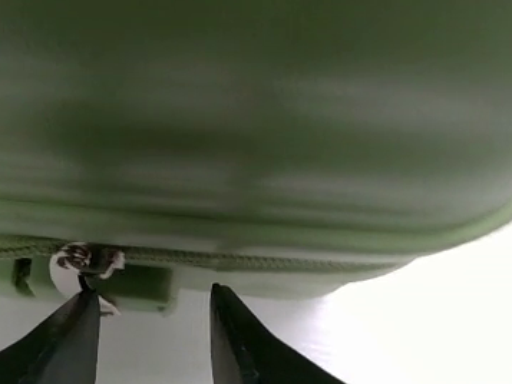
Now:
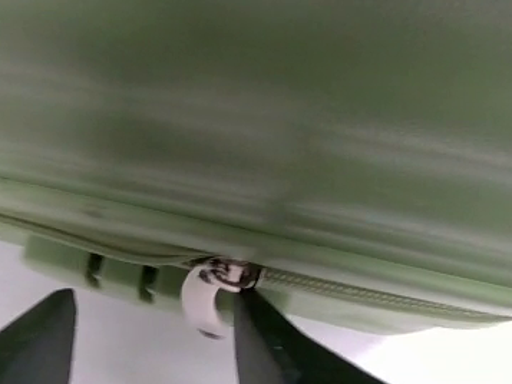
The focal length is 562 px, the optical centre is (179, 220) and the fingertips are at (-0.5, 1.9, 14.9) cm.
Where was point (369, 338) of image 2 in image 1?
[296, 304]
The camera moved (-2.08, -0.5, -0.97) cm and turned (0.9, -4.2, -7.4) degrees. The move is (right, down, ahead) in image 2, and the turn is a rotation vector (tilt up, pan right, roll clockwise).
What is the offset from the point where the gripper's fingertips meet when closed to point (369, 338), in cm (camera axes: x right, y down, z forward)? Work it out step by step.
Same point in image 1: (296, 304)
Lens distortion: small
Corrected for the turn = (296, 304) rotated by (-0.9, 4.2, 7.4) degrees = (327, 332)
Shift in x = 327 - 369 = -42 px
Pixels from centre = 327 - 179 = 148 px
Depth = (focal length * move right - pixels from centre * move ahead) / shift = (562 * (-2.08) - 148 * (-0.97)) / (-42) = (-1168.96 - (-143.56)) / (-42) = -1025.4 / (-42) = 24.4 cm
Right of the camera = (x - centre x) * depth / focal length = (369 - 179) * 24.4 / 562 = 8.2 cm
Down from the camera = (y - centre y) * depth / focal length = (338 - 220) * 24.4 / 562 = 5.1 cm
From the fingertips = (right, down, depth) - fingertips = (8.2, 5.1, 24.4) - (-0.5, 1.9, 14.9) = (8.7, 3.2, 9.5) cm
Would the fingertips close on that exact spot? no
